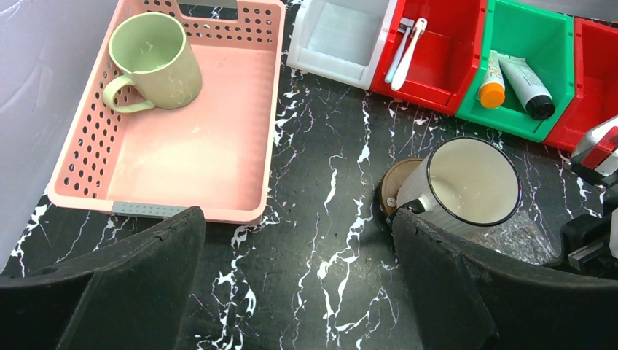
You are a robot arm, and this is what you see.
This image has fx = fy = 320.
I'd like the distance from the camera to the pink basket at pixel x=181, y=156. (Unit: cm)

40.6 cm

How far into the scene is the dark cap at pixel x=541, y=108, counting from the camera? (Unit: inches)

15.4 in

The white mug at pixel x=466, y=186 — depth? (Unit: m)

0.324 m

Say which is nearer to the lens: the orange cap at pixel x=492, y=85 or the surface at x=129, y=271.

the surface at x=129, y=271

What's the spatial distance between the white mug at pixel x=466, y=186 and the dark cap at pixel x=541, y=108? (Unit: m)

0.175 m

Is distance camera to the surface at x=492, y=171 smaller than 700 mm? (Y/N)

Y

